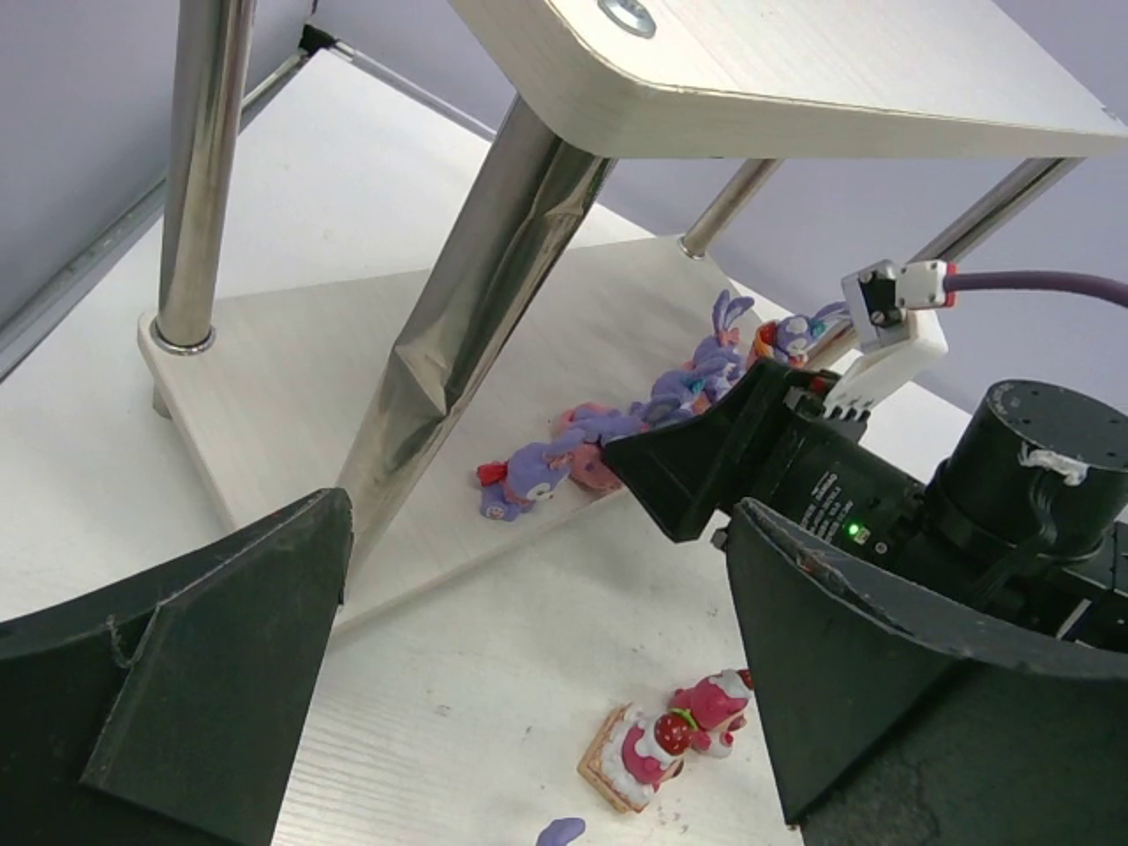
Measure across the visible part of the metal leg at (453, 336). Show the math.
Physical size ≈ 2.5 cm
Endpoints: (411, 315), (494, 357)
Apparent size = √((494 - 411)² + (357 - 315)²) = 93 px
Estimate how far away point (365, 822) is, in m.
0.34
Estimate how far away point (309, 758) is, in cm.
34.4
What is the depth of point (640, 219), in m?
0.79
